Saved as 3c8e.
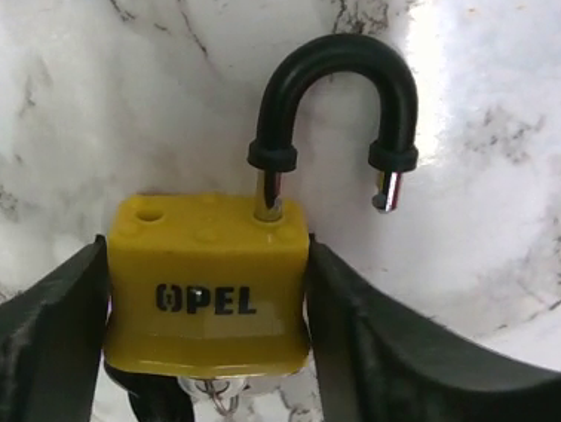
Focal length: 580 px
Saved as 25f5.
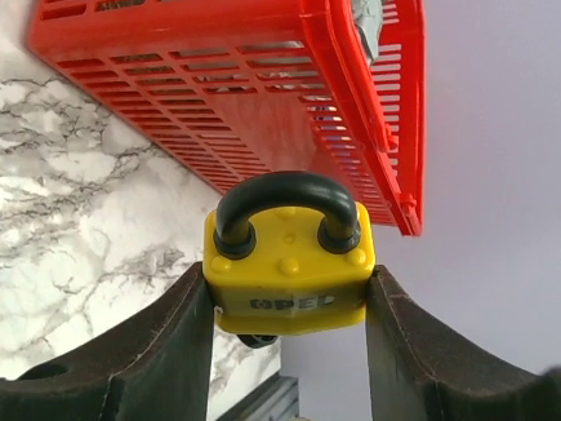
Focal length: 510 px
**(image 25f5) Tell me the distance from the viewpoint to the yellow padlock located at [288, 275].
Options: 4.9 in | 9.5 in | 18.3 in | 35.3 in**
4.9 in

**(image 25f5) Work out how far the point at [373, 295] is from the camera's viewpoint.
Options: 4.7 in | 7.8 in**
4.7 in

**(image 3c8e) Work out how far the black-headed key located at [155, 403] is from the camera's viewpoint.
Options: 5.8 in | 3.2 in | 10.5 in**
5.8 in

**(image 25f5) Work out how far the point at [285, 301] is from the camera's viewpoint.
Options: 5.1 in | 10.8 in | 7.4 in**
5.1 in

